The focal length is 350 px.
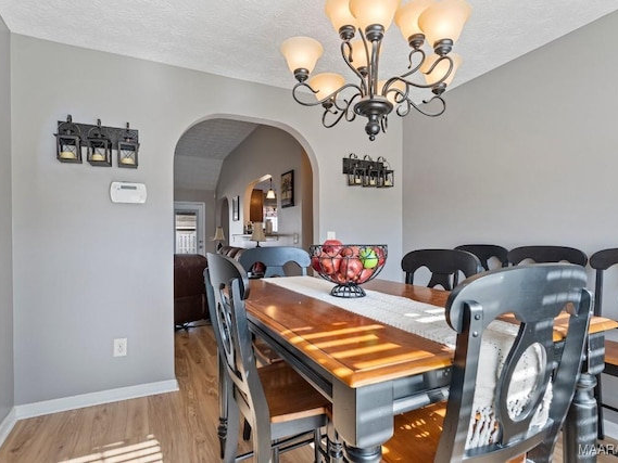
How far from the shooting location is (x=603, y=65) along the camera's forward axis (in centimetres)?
206

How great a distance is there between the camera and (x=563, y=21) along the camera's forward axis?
2091 mm

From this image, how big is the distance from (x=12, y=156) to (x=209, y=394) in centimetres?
197

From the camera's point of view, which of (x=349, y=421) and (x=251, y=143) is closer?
(x=349, y=421)

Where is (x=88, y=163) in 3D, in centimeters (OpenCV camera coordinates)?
(-146, -45, 228)

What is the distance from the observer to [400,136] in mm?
3525

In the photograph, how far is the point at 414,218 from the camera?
11.2 ft

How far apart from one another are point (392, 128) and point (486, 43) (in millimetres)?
1232

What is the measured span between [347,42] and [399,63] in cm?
132

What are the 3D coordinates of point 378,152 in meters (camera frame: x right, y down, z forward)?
(0.67, -0.77, 3.41)

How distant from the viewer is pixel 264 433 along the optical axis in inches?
43.1

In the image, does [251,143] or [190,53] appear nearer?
[190,53]

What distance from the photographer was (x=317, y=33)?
7.07 ft

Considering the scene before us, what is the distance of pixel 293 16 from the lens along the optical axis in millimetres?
1988

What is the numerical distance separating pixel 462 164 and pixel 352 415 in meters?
2.65

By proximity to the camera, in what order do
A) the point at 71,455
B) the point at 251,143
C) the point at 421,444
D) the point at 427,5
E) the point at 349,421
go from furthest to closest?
the point at 251,143, the point at 71,455, the point at 427,5, the point at 421,444, the point at 349,421

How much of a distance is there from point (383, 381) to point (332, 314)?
46 cm

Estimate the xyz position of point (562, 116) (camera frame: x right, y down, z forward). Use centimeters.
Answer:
(161, -73, 227)

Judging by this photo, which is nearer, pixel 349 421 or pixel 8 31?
pixel 349 421

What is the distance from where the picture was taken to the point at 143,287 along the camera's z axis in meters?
2.44

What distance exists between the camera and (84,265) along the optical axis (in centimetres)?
228

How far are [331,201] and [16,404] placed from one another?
8.61 feet

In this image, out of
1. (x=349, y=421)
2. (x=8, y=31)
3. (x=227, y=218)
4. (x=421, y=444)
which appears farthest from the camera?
(x=227, y=218)
